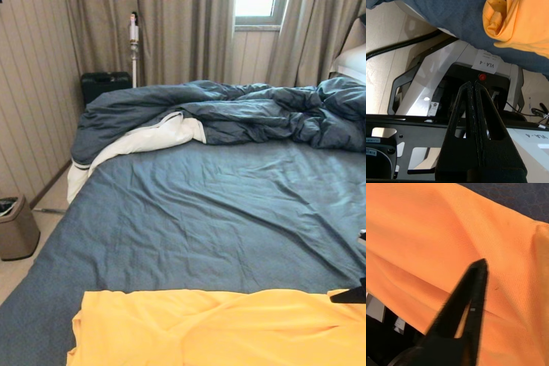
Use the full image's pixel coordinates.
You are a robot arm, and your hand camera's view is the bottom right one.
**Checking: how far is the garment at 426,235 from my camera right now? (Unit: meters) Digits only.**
0.17

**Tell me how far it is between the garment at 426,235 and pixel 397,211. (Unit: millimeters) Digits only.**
28

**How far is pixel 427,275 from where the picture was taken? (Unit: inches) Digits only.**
7

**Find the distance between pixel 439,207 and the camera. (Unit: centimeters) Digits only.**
16

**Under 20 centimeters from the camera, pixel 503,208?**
Yes

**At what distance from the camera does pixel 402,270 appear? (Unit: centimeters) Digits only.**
20

